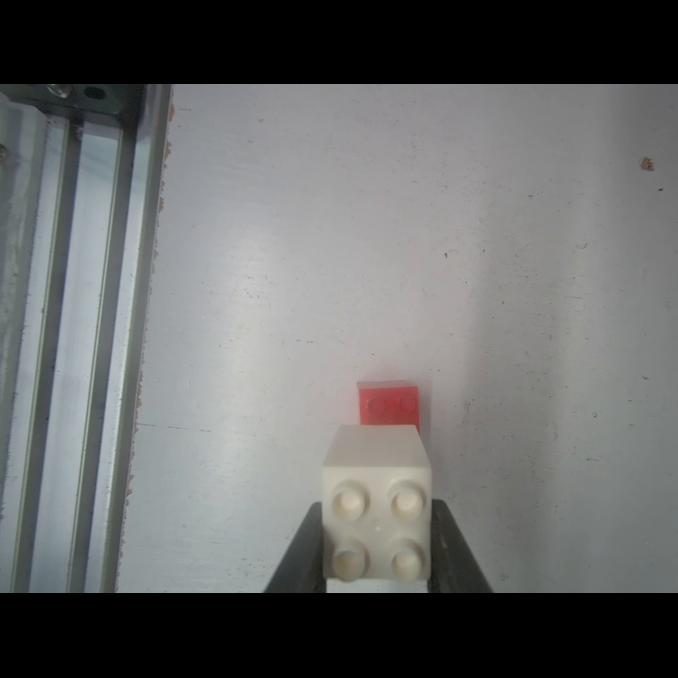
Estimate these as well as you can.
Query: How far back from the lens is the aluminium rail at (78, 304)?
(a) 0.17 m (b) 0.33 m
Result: a
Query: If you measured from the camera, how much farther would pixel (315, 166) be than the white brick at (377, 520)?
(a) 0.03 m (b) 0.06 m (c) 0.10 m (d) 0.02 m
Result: c
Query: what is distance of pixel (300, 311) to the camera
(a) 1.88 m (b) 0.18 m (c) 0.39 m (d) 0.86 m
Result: b
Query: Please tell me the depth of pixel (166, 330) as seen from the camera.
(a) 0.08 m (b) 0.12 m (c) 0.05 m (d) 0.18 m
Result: d
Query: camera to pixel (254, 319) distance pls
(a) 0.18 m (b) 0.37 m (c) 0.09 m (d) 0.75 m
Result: a
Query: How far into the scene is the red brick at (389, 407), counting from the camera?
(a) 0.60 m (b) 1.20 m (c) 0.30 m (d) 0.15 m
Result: d
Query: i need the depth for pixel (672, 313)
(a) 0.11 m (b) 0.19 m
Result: b
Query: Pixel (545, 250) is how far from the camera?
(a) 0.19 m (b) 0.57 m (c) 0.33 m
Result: a
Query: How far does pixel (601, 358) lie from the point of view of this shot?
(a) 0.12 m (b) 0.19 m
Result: b
